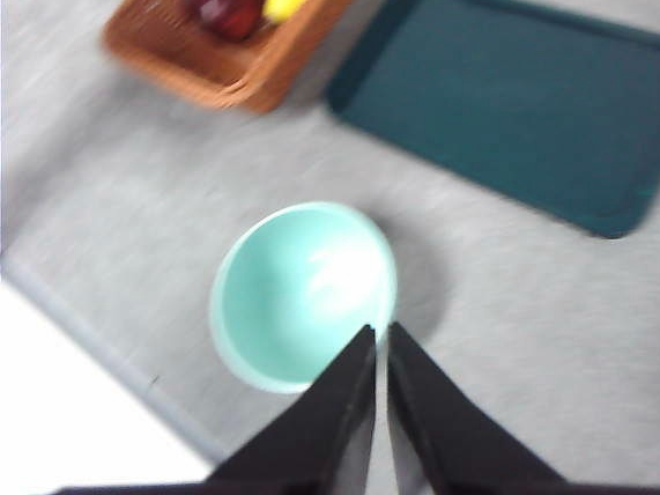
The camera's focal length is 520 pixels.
the bowl at (309,275) sideways distance from gripper (cm):
5.3 left
